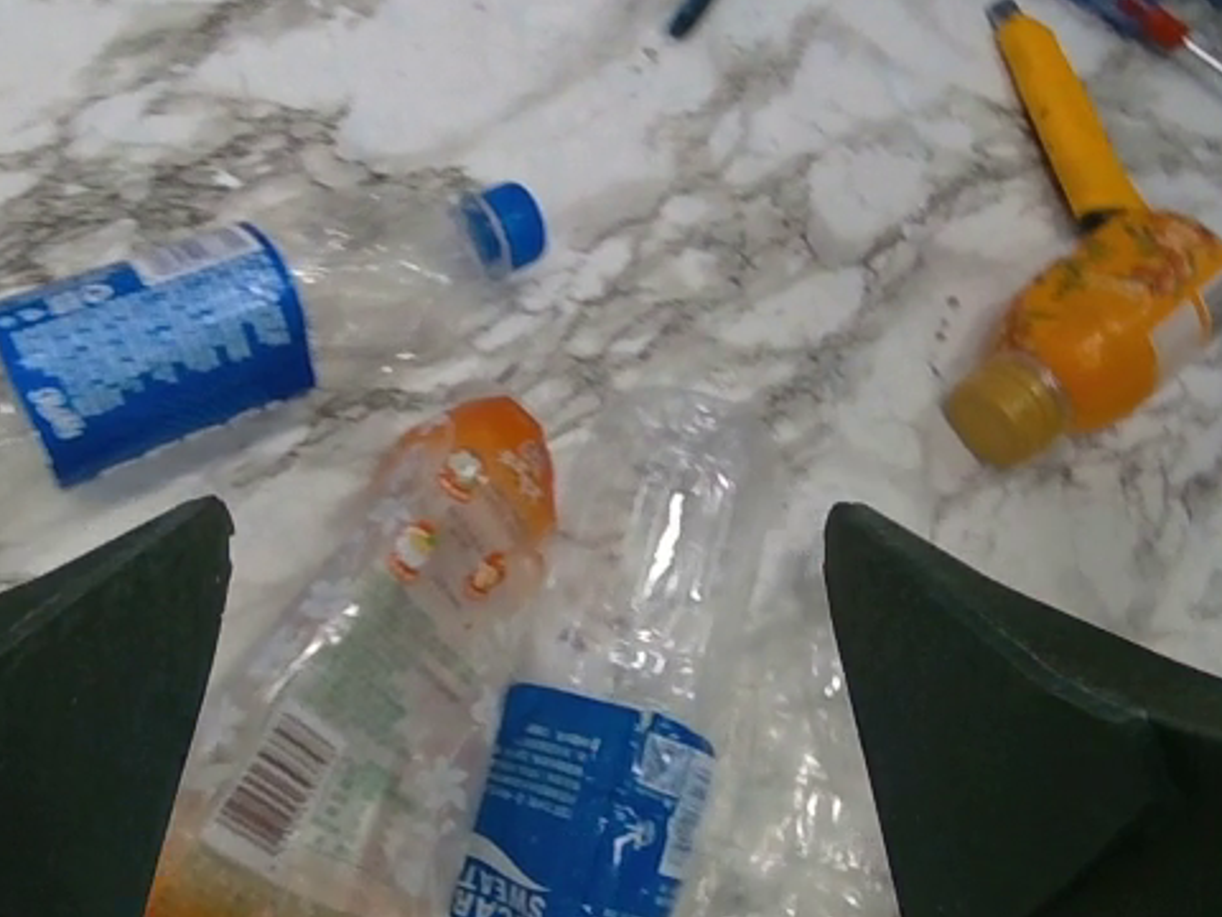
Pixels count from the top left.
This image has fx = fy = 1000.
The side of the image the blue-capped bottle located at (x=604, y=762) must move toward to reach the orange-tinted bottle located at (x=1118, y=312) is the right.
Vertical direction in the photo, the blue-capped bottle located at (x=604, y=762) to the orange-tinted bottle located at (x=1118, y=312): up.
